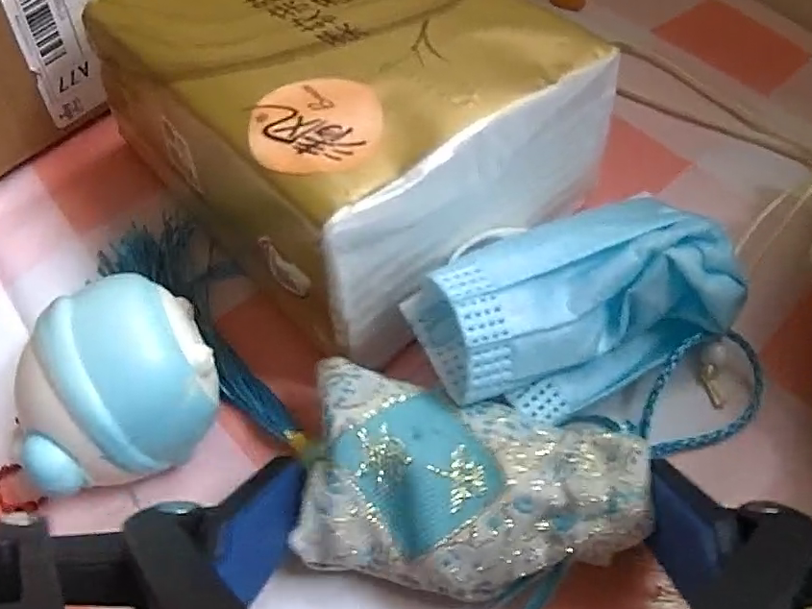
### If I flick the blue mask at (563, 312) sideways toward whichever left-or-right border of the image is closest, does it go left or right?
right

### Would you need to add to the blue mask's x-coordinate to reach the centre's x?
no

